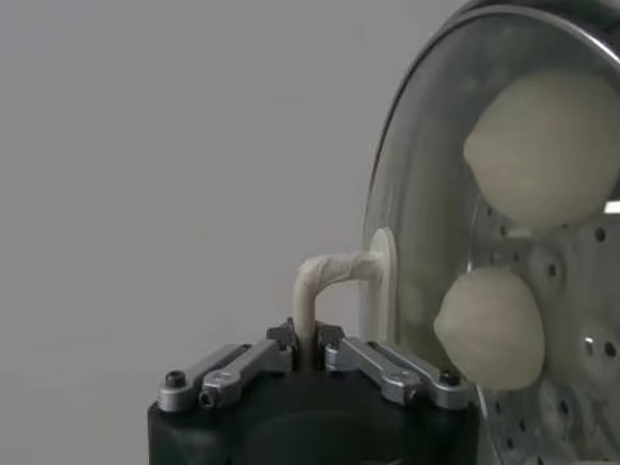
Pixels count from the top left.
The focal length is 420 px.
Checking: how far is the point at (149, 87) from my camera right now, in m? 0.484 m
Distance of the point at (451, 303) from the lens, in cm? 28.0 cm
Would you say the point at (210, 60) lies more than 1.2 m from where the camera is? no
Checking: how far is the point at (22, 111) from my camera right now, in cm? 46.3 cm
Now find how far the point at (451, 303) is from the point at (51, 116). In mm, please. 478 mm
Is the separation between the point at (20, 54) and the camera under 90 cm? yes
